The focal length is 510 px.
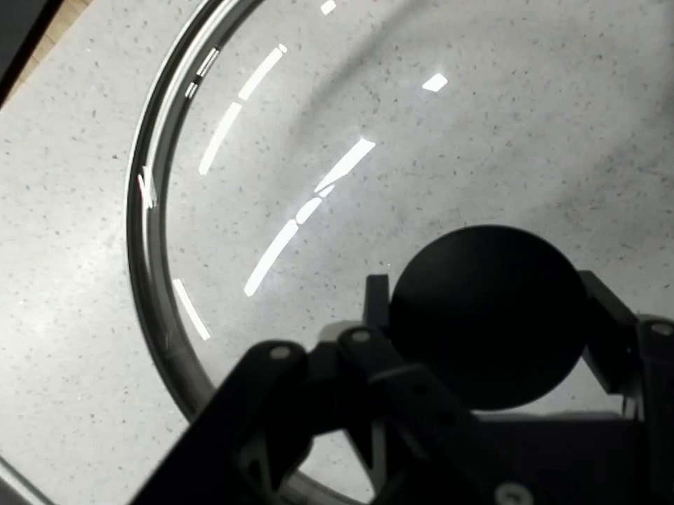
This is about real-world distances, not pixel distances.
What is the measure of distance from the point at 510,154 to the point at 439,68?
0.204 ft

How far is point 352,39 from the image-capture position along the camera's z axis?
0.918 feet

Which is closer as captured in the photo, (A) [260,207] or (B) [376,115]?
(B) [376,115]

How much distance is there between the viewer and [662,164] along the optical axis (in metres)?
0.269

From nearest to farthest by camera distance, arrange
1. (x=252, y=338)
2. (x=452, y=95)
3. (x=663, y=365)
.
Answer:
(x=663, y=365)
(x=452, y=95)
(x=252, y=338)

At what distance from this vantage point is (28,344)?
1.165ft

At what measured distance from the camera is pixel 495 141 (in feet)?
0.919

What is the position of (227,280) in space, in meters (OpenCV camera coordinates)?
(-0.067, 0.017, 0.324)

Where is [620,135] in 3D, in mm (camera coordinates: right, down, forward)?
(156, -65, 269)

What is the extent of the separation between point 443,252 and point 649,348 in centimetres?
6.0

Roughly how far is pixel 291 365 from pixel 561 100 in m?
0.233

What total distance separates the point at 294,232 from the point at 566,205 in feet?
0.522

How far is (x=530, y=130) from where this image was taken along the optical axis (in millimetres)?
276

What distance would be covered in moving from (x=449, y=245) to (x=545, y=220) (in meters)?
0.164

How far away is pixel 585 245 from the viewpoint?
11.25 inches

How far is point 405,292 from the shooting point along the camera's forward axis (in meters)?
0.148

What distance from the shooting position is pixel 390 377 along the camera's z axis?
0.098m

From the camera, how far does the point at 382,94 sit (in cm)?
28.4

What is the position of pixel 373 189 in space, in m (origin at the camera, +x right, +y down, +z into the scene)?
(0.022, -0.037, 0.297)

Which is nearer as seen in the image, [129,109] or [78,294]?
[129,109]

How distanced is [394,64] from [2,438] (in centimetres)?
36.0

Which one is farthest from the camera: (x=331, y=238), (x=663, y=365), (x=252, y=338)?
(x=252, y=338)

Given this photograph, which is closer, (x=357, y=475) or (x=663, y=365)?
(x=663, y=365)
